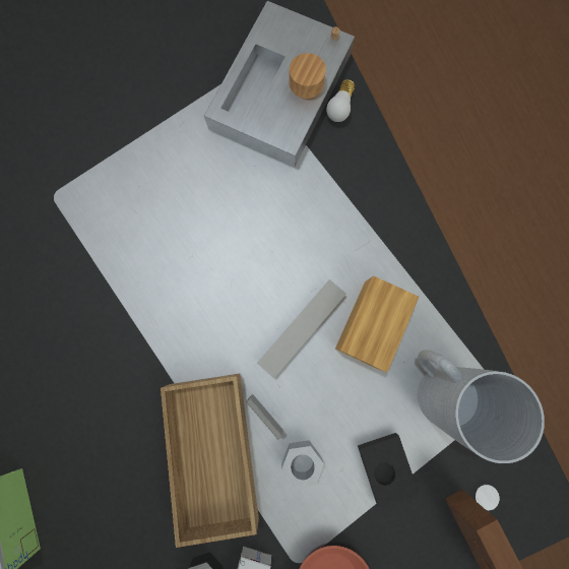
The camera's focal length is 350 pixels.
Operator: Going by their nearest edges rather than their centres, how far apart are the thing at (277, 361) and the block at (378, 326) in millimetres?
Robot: 15 millimeters.
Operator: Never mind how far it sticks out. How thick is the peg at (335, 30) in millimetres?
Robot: 10 millimeters.
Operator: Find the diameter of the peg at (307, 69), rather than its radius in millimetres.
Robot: 42 millimeters.
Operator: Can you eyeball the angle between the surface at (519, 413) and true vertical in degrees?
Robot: 2°.
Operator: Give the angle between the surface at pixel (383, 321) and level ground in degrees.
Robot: 0°.
